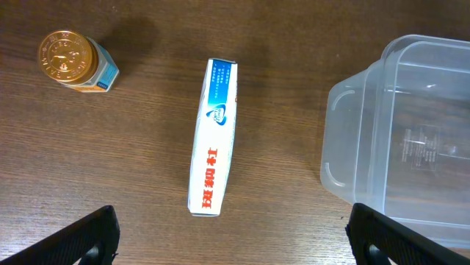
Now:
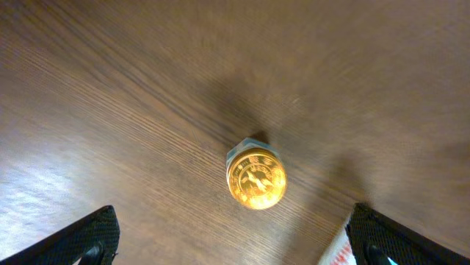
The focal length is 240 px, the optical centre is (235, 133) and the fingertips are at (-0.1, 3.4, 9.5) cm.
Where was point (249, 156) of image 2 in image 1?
[49, 36]
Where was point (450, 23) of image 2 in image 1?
out of view
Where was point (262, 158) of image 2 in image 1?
[60, 34]
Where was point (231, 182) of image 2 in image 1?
[43, 66]
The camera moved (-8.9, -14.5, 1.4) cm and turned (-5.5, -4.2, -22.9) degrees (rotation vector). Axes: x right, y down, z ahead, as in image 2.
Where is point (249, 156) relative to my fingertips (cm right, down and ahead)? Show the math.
Same point in image 1: (49, 36)
Lens distortion: small
With the camera's turn undone = (49, 36) rotated by (5.5, 4.2, 22.9) degrees = (122, -50)
Disparity in y = -50 - 156 = -206 px
Pixels from centre = -50 - 133 = -183 px
Depth = (focal length * move down - pixels from centre * move ahead) / disparity = (240 * (-14.5) - (-183) * 1.4) / (-206) = (-3480 - (-256.2)) / (-206) = -3223.8 / (-206) = 15.6 cm
Right of the camera = (x - centre x) * depth / focal length = (249 - 235) * 15.6 / 240 = 0.9 cm
Down from the camera = (y - centre y) * depth / focal length = (156 - 133) * 15.6 / 240 = 1.5 cm
From the fingertips = (right, down, depth) - fingertips = (0.9, 1.5, 15.6) - (-0.1, 3.4, 9.5) = (1.0, -1.9, 6.1) cm
Would closing now pinch that exact spot? no
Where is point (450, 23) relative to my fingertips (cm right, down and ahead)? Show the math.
Same point in image 1: out of view, so can't triangulate
Depth: about 19.6 cm
Right of the camera: about 17.8 cm
Down from the camera: about -9.1 cm
From the fingertips = (right, down, depth) - fingertips = (17.8, -9.1, 19.6) - (-0.1, 3.4, 9.5) = (17.9, -12.5, 10.1) cm
Would closing now pinch that exact spot? no
